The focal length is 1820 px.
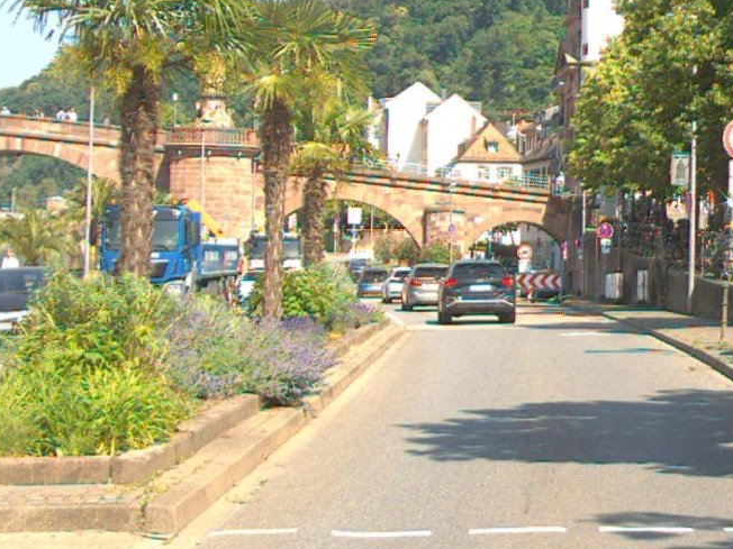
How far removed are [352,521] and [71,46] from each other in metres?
6.54

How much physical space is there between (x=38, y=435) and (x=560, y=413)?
6.51 m

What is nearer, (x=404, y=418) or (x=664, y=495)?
(x=664, y=495)

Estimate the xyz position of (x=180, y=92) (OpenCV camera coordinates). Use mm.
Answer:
(-1623, -1531, 16383)

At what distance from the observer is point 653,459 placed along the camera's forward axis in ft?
42.6

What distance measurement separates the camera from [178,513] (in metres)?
10.2

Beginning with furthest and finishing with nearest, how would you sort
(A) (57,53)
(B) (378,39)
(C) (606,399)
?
(B) (378,39) > (C) (606,399) > (A) (57,53)

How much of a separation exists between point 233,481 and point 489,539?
9.04 ft

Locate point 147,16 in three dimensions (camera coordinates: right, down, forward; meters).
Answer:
(-1.75, -2.01, 15.10)

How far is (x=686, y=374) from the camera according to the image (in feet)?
71.0

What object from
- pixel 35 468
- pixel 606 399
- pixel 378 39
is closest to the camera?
pixel 35 468

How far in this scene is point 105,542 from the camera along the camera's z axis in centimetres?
976

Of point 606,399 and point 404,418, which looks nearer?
point 404,418

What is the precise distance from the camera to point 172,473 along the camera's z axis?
1148cm

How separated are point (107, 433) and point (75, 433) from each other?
7.9 inches

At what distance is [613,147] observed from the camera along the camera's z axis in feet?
187

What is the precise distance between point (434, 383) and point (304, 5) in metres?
5.28

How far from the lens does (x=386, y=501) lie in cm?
1140

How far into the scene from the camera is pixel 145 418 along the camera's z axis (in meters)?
11.6

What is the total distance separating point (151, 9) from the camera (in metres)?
15.1

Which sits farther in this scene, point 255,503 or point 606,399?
point 606,399

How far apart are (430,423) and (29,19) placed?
4749 millimetres

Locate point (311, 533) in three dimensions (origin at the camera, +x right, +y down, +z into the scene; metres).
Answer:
(-0.28, 1.32, 9.85)
